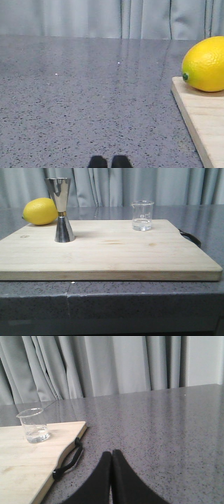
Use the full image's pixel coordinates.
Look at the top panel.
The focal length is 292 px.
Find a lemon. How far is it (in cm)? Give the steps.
Location: (215, 63)
Edge pixels: (214, 36), (214, 91)
Apparent span = 91 - 36 = 55 px
Actual span ≈ 6.9 cm
Depth = focal length · actual span / apparent span = 292 · 6.9 / 55 = 36.6 cm
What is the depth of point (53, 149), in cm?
28.5
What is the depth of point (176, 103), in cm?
38.9
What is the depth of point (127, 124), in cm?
33.4
